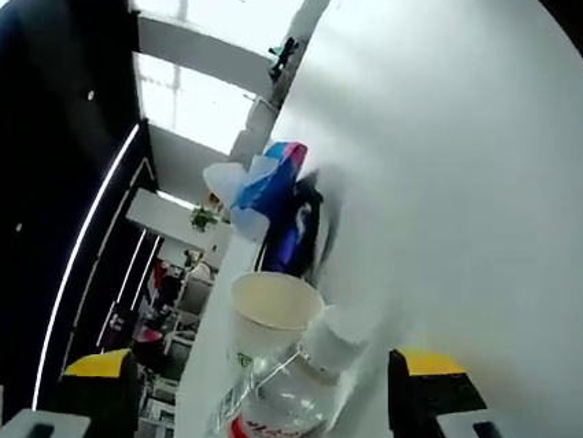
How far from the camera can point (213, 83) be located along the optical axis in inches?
122.73

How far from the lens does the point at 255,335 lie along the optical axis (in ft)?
0.612

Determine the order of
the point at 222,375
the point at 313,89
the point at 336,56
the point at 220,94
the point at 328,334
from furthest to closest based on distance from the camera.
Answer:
the point at 220,94
the point at 313,89
the point at 336,56
the point at 222,375
the point at 328,334

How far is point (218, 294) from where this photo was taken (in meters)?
0.876

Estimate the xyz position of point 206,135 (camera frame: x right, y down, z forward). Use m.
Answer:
(-1.280, -1.275, 4.148)

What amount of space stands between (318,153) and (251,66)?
8.941 feet

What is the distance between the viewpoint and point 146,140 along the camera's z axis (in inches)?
179.77

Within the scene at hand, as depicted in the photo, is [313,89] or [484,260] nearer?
[484,260]

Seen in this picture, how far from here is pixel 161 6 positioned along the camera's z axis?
84.16 inches

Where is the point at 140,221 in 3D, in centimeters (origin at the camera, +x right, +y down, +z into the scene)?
(-277.6, 5.2, 484.6)

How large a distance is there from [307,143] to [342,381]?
1.481 feet

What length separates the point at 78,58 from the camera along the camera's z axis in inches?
79.40

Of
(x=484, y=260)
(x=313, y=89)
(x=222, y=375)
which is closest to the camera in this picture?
(x=484, y=260)

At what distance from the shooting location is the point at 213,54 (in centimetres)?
262.7

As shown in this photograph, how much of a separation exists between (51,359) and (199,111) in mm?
4392

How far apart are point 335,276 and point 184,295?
2708 millimetres

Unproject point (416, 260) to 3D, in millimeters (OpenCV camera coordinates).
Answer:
(73, 24, 156)

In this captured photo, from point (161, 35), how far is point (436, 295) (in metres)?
3.416

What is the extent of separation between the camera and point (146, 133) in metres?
4.423

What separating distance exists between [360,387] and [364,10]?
0.703 m

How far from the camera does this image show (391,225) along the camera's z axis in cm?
19.3

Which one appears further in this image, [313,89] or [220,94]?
[220,94]

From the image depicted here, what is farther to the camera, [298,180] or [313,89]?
[313,89]
